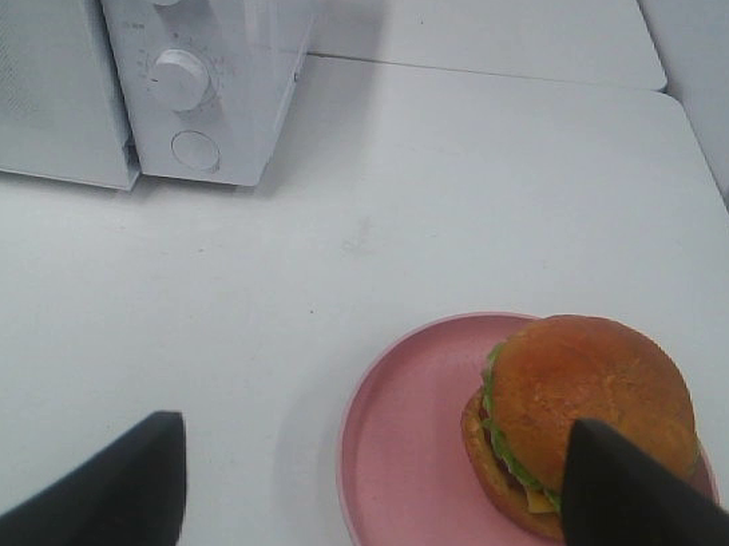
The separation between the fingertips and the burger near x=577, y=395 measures 21 centimeters.
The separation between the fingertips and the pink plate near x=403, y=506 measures 26 centimeters.
